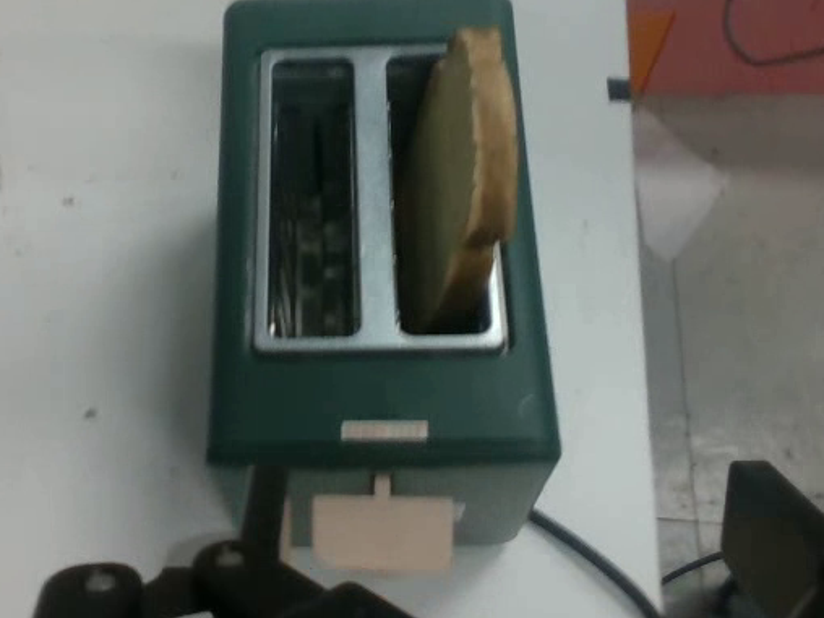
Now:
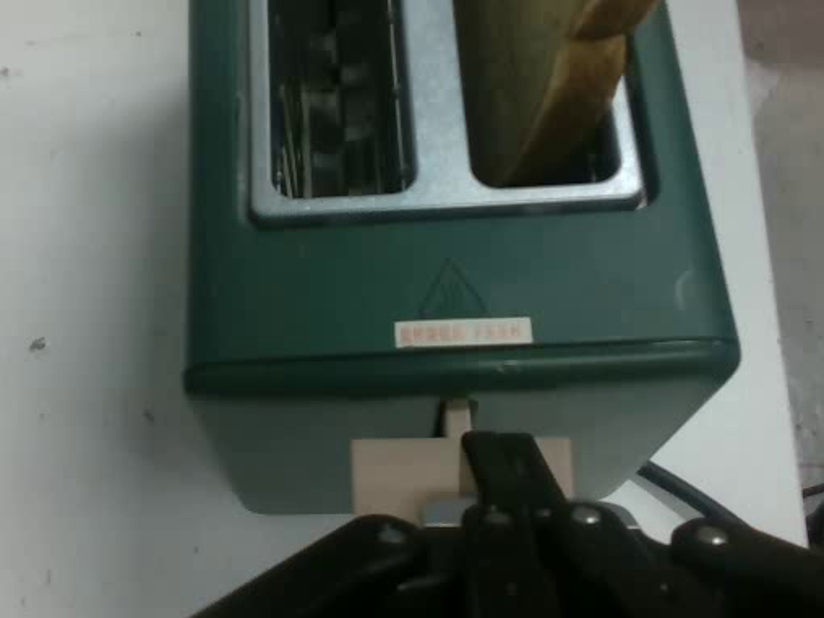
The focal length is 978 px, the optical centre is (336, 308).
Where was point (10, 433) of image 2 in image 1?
[68, 481]
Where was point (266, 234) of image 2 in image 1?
[263, 360]
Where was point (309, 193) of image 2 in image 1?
[298, 317]
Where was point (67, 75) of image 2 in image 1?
[118, 204]
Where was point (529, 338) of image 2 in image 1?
[426, 435]
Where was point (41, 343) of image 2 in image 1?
[93, 412]
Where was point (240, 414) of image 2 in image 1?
[242, 477]
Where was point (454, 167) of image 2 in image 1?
[386, 321]
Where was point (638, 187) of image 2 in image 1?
[502, 339]
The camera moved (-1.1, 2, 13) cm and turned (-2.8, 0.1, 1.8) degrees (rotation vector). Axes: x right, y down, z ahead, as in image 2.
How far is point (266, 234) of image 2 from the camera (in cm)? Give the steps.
In image 1: (263, 360)
Lens distortion: small
Corrected for the turn = (263, 360) rotated by (2.8, -0.1, -1.8) degrees = (262, 314)
Disparity in y = 314 - 234 = 80 px
Pixels from centre = 314 - 308 = 6 px
Depth = (focal length · move down - pixels from centre · move ahead) / disparity = (978 · 2 - 6 · 13) / 80 = (1956 - 78) / 80 = 1878 / 80 = 23.5 cm
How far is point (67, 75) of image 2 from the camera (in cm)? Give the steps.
In image 1: (118, 204)
Lens distortion: small
Corrected for the turn = (118, 204) rotated by (2.8, -0.1, -1.8) degrees = (111, 162)
Disparity in y = 162 - 75 = 87 px
Pixels from centre = 162 - 308 = -146 px
Depth = (focal length · move down - pixels from centre · move ahead) / disparity = (978 · 2 - (-146) · 13) / 87 = (1956 - (-1898)) / 87 = 3854 / 87 = 44.3 cm
